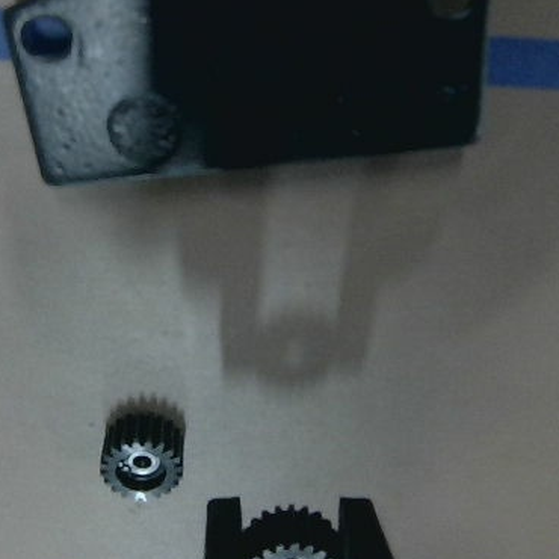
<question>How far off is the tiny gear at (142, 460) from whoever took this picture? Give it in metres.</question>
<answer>0.187m</answer>
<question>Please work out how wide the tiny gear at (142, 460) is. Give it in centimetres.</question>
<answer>2.0cm</answer>
